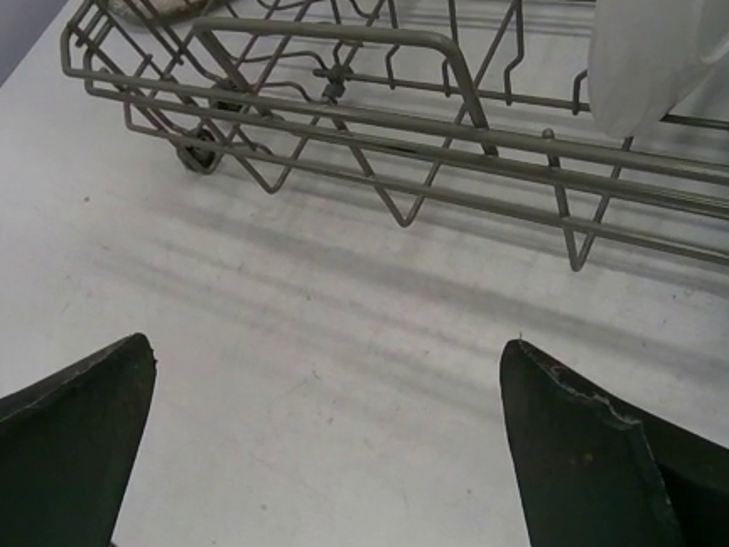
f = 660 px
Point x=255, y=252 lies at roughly 49.4 centimeters from the camera.
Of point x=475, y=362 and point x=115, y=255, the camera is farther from point x=115, y=255.
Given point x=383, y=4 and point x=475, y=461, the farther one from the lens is point x=383, y=4.
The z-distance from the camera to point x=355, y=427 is 40.2 centimeters.
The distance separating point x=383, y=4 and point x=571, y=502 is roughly 52.7 centimeters.
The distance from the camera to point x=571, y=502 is 10.3 centimeters.
